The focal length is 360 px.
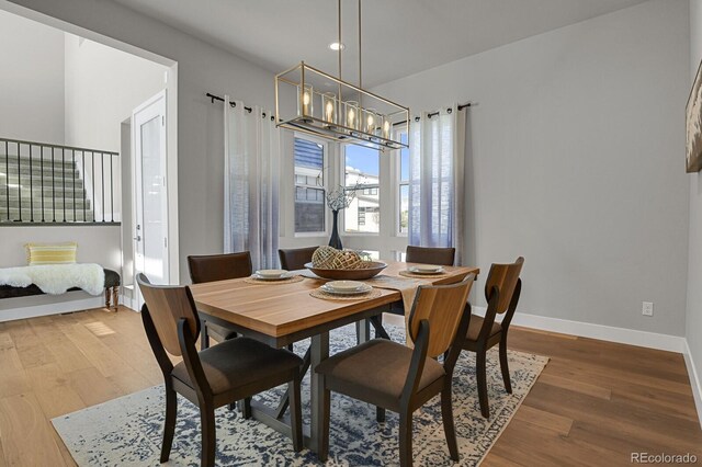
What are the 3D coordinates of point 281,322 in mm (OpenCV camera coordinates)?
(-244, 314, 1271)

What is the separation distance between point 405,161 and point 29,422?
4.19 meters

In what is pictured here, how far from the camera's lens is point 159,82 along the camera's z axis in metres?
4.02

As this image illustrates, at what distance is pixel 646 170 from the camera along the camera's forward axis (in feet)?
9.93

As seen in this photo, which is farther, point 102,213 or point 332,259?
point 102,213

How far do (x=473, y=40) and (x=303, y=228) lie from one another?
306 cm

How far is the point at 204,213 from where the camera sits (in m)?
3.77

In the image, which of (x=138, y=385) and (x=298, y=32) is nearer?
(x=138, y=385)

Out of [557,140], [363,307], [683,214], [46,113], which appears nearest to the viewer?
[363,307]

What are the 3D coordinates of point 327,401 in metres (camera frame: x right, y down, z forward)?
(-0.10, 0.74, 1.59)

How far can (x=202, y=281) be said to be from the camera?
8.01ft

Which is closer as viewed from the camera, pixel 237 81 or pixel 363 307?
pixel 363 307

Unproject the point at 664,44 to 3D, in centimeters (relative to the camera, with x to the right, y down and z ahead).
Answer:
(254, -153, 294)

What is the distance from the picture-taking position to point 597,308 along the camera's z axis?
3283mm

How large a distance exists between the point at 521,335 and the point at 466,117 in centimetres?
235

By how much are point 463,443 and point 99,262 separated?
5.01 metres

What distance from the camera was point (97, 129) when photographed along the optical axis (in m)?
5.83

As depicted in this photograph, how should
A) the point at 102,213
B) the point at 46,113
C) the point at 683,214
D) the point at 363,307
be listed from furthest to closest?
the point at 46,113, the point at 102,213, the point at 683,214, the point at 363,307

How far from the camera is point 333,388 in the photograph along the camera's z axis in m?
1.54

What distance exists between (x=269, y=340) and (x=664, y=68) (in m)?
3.71

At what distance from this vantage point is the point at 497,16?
322cm

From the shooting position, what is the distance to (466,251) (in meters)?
4.06

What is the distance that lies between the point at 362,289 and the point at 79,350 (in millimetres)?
2804
